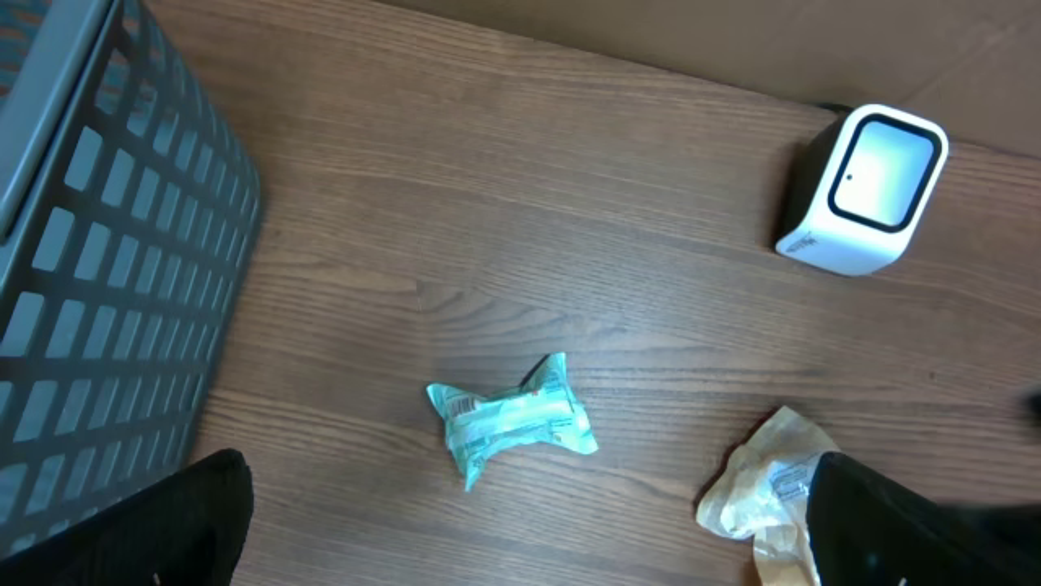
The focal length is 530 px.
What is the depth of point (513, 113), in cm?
49.1
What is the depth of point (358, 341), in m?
0.449
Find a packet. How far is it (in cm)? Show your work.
Location: (532, 414)
Endpoints: (447, 438), (576, 399)
Size in the image = sqrt((576 - 447)**2 + (438 - 399)**2) = 135 px
Real size ~ 10.6 cm
Depth = focal length * real size / size in the image = 530 * 10.6 / 135 = 41.6 cm
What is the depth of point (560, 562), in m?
0.433
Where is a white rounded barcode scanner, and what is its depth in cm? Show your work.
Location: (866, 171)
Endpoints: (825, 267), (893, 109)
Size in the image = sqrt((893 - 825)**2 + (267 - 109)**2) = 172 px
Real size ~ 13.6 cm
Depth = focal length * real size / size in the image = 530 * 13.6 / 172 = 41.9 cm
